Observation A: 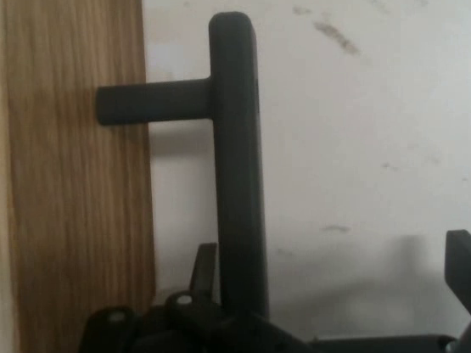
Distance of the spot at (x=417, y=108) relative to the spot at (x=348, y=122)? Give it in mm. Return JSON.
{"answer_mm": 29}

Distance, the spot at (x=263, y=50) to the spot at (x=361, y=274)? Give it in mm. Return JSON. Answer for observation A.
{"answer_mm": 109}

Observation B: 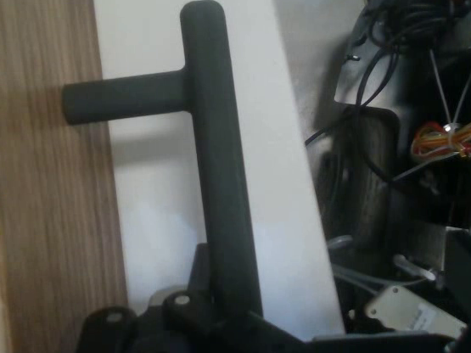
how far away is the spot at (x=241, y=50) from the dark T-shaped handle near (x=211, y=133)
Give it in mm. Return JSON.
{"answer_mm": 99}

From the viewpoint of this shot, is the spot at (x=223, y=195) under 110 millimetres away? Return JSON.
{"answer": false}

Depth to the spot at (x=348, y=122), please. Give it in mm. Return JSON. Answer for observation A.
{"answer_mm": 226}

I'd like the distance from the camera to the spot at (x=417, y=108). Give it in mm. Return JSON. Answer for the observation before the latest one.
{"answer_mm": 222}

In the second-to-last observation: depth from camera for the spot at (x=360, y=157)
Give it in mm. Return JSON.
{"answer_mm": 226}

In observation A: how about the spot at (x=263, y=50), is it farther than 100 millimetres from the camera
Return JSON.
{"answer": true}

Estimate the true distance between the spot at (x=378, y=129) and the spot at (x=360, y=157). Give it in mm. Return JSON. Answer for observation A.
{"answer_mm": 15}

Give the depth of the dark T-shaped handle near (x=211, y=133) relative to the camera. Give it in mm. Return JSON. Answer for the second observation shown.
{"answer_mm": 147}

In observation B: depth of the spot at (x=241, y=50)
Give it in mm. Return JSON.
{"answer_mm": 234}

